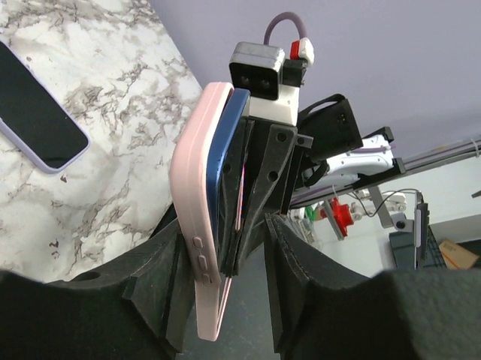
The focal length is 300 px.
Could the gripper sweep through the whole left half of the photo and hit the part of the lilac case at (10, 135)?
yes
Cutting the print down the middle and keeping only the left piece, would you still have most of the lilac case at (10, 135)?
yes
